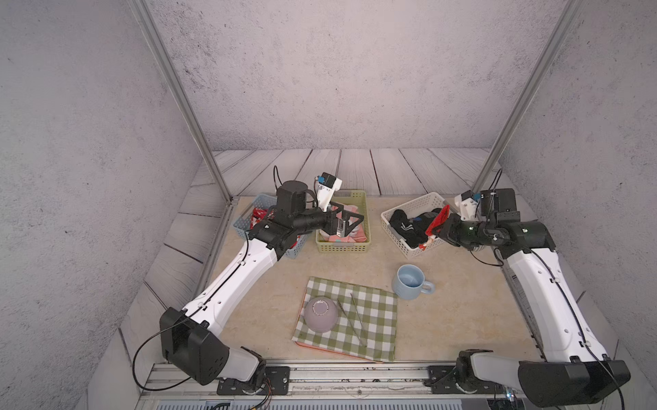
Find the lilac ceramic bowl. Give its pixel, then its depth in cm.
(321, 313), 80.7 cm
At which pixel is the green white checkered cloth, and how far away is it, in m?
(365, 326), 0.843 m
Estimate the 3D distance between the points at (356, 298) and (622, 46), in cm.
96.4
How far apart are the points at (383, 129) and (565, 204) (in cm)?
63.2
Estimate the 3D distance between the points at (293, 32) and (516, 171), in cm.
92.0
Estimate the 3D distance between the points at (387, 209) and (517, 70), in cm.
63.6
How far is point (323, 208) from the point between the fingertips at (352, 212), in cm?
10.9
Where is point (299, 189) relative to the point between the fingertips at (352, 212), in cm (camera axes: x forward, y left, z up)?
-14.8, 12.6, 4.9
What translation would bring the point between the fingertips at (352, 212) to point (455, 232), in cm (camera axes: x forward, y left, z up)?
-7.7, -24.9, -5.2
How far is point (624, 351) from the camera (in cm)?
61.2
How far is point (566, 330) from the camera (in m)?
0.397
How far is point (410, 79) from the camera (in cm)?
87.5
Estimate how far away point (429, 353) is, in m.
0.800
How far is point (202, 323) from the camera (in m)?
0.411
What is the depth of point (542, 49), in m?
0.805
